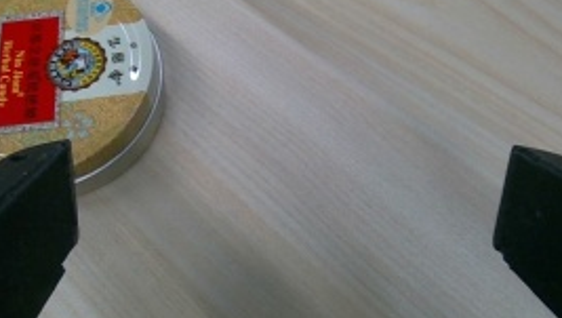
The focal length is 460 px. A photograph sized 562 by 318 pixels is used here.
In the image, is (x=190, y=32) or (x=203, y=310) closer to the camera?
(x=203, y=310)

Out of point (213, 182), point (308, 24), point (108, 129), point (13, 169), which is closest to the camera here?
point (13, 169)

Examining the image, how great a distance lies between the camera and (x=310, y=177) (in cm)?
14.7

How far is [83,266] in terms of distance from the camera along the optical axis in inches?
5.21

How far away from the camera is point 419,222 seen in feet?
0.476

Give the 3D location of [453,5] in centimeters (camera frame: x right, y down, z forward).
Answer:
(6.4, -5.8, 17.4)

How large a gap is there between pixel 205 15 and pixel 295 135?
2.26 inches

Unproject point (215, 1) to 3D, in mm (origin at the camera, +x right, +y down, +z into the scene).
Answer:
(-25, -59, 167)

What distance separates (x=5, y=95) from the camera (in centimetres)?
12.3

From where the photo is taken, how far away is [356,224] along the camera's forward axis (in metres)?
0.143

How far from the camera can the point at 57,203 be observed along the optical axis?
77mm

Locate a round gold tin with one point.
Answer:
[43, 78]

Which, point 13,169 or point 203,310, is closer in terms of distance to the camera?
point 13,169

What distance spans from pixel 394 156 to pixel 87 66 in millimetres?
99

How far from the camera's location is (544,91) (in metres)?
0.164

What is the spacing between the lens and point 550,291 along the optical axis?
0.083 meters

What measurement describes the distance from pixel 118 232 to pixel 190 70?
5.9cm
